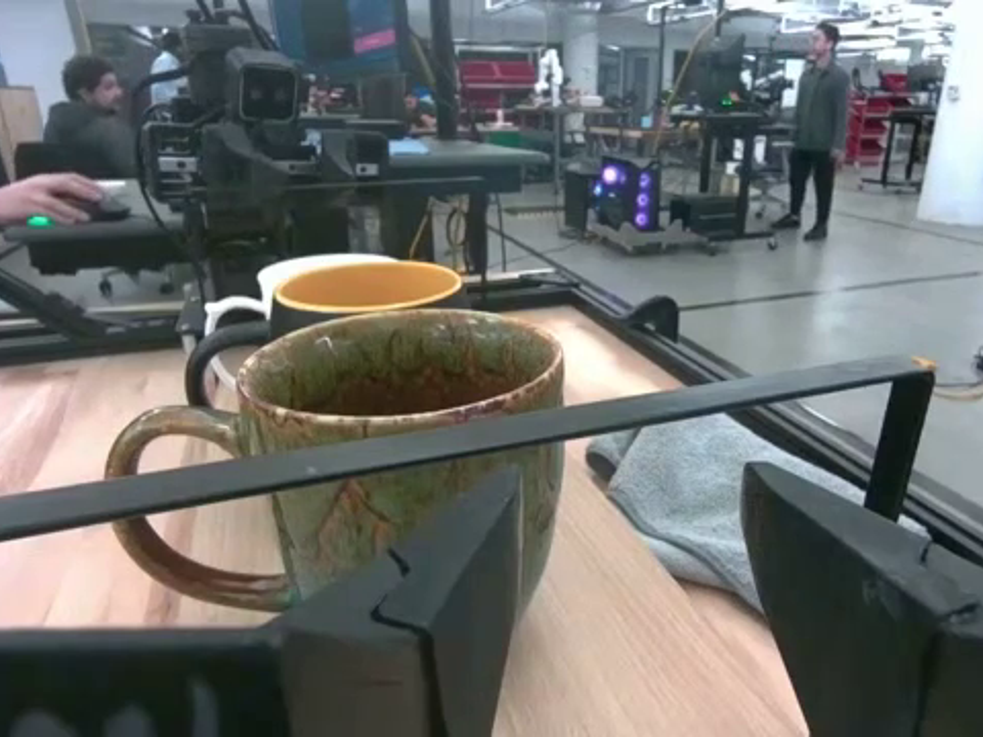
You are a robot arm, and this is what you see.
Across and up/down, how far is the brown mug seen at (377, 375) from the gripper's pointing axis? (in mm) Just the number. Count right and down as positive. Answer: -83, 34
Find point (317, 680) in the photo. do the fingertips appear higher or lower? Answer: higher
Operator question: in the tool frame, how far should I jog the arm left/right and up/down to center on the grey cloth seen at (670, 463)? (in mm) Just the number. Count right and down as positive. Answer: 54, 150
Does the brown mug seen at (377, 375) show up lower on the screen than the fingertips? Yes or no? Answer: no
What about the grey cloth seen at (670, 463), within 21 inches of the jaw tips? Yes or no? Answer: yes
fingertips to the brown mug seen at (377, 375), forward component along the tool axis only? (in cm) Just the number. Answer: 13.9
